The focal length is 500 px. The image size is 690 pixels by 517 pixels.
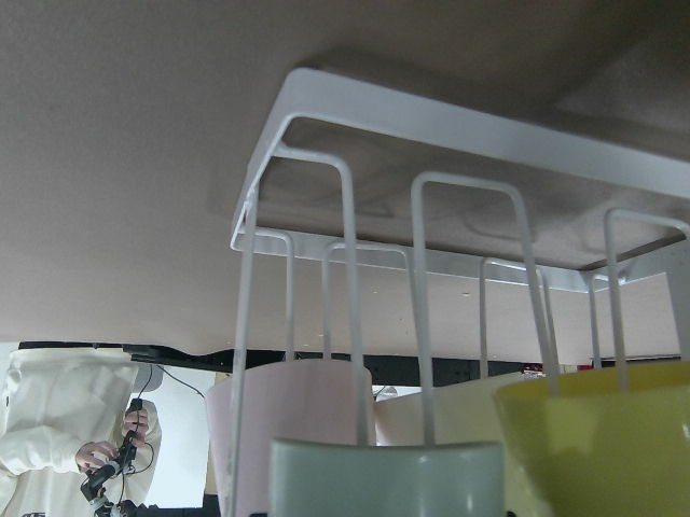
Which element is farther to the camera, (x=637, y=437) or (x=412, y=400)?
(x=412, y=400)

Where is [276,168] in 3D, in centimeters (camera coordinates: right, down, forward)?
(-2.6, -3.5, 19.1)

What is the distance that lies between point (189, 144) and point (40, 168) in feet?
0.22

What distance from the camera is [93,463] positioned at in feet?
4.78

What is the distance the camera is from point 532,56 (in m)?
0.13

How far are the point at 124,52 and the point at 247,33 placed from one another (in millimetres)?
35

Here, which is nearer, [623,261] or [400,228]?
[400,228]

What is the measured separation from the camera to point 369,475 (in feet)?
0.38

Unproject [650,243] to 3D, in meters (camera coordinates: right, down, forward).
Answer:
(0.160, -0.009, 0.262)

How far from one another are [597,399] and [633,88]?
8.7 centimetres

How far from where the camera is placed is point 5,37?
126 mm

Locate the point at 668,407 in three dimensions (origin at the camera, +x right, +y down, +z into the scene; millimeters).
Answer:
(79, 36, 122)

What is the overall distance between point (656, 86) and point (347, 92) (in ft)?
0.28

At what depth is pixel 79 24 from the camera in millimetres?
121

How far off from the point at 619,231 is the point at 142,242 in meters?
0.25

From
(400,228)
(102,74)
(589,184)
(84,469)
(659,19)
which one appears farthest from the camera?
(84,469)

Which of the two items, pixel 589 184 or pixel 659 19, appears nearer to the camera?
pixel 659 19

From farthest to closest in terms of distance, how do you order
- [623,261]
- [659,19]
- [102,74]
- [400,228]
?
[623,261] → [400,228] → [102,74] → [659,19]

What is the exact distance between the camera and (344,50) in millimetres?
128

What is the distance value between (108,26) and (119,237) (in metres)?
0.17

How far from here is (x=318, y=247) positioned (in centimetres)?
26.4

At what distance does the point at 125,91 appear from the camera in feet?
0.48

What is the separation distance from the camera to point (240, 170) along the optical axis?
195 mm
